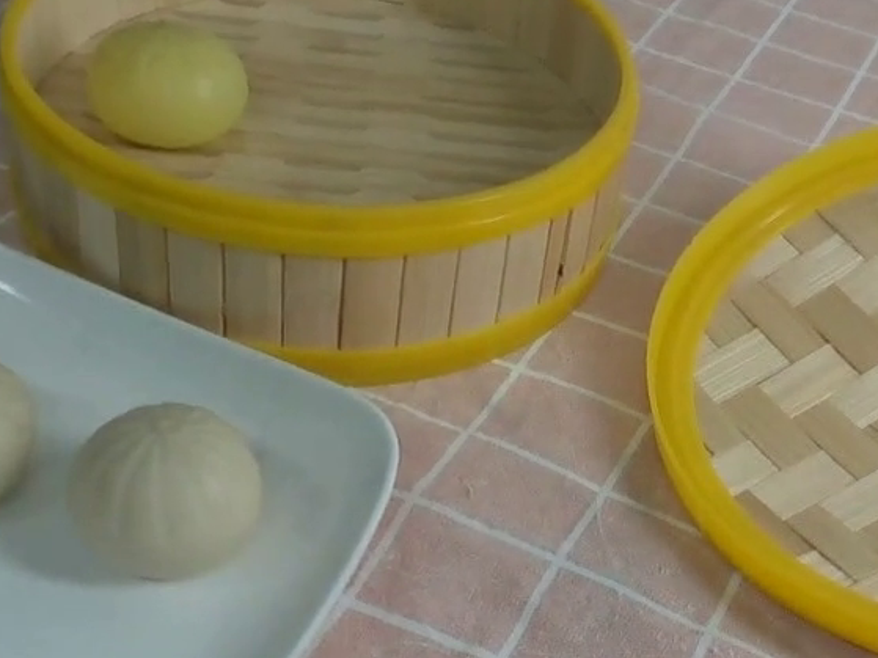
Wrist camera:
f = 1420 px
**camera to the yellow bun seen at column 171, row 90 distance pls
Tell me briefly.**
The yellow bun seen at column 171, row 90 sits 487 millimetres from the camera.

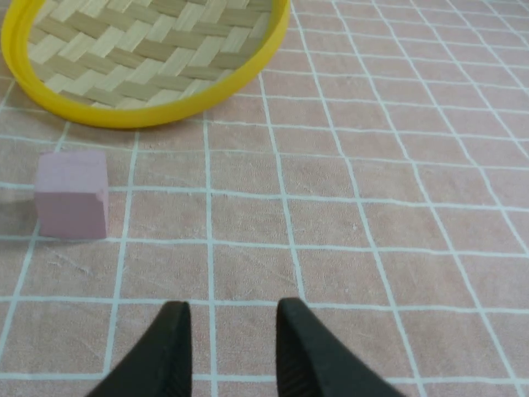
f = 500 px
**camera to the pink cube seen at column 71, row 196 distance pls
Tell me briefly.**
The pink cube seen at column 71, row 196 sits 253 millimetres from the camera.

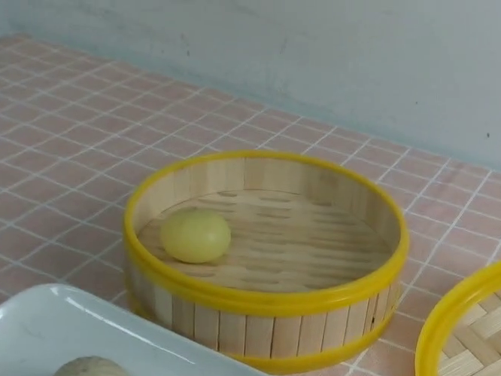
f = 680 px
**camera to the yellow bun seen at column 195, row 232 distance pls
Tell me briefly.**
The yellow bun seen at column 195, row 232 sits 521 millimetres from the camera.

